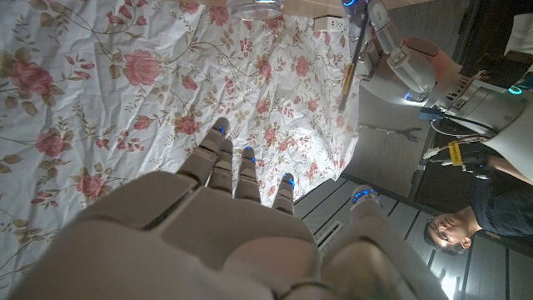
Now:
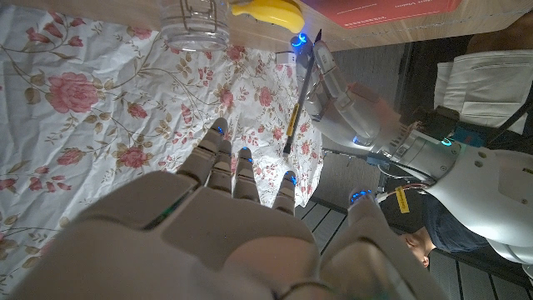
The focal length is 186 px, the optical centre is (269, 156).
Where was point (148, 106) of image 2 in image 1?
[198, 78]
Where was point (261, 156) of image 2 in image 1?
[296, 127]
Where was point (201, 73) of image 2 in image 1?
[242, 45]
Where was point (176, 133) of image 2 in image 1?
[220, 104]
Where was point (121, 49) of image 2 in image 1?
[175, 25]
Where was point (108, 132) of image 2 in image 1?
[168, 103]
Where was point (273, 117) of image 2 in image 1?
[309, 88]
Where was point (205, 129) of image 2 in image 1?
[245, 100]
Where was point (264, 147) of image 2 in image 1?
[299, 118]
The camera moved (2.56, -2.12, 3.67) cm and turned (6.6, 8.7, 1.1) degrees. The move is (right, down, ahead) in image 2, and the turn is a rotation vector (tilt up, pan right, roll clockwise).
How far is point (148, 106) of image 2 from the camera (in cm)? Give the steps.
Match in image 1: (198, 78)
Lens distortion: small, but non-square pixels can throw off triangulation
Depth by eye ≈ 50.9 cm
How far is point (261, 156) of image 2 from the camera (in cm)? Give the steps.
Match in image 1: (296, 127)
Lens distortion: small
Corrected for the turn = (296, 127) rotated by (-6.6, -8.7, -1.1) degrees = (267, 149)
Shift in y = 149 - 156 = -7 px, too small to triangulate
Depth by eye ≈ 83.9 cm
